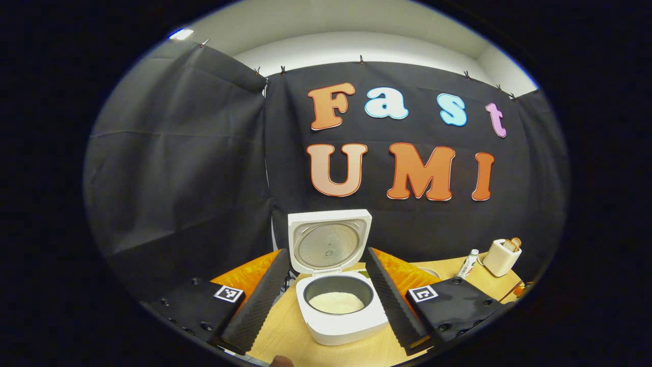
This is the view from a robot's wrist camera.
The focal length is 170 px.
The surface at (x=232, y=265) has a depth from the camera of 64 centimeters.
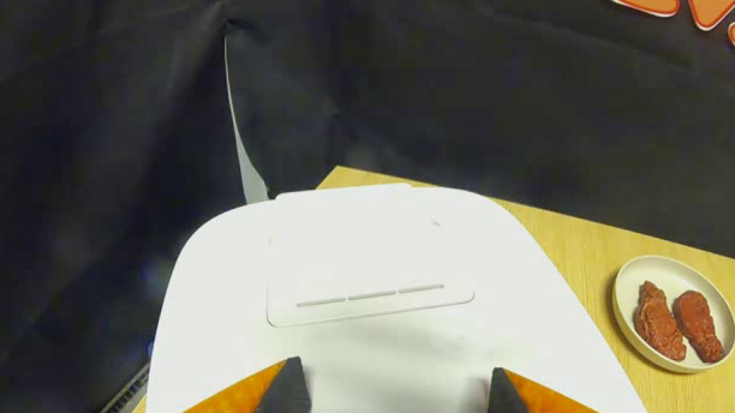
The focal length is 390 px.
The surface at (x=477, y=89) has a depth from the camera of 60 centimeters.
